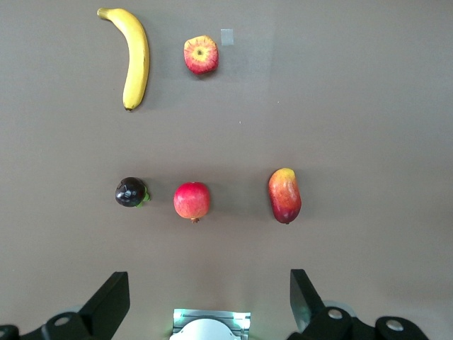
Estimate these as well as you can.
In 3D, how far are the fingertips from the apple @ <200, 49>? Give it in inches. 17.1 inches
